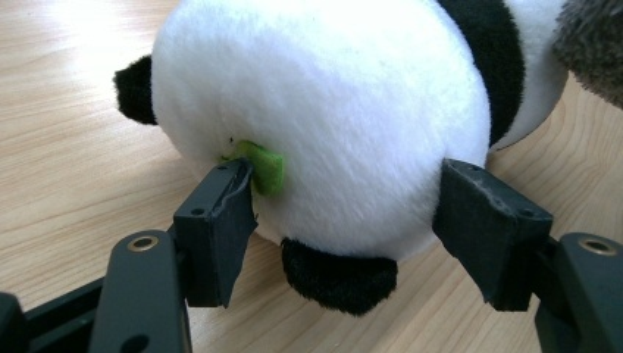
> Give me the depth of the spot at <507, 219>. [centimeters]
6.7 centimeters.
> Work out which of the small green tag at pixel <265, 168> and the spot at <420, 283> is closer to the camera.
The small green tag at pixel <265, 168>, by the look of it.
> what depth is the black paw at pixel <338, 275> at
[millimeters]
Close to 99 millimeters.
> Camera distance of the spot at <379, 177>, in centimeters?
Around 9.9 centimeters.
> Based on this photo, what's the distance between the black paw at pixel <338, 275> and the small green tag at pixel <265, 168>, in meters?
Roughly 0.040 meters in a straight line.
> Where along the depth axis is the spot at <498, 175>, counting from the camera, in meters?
That's 0.240 meters.
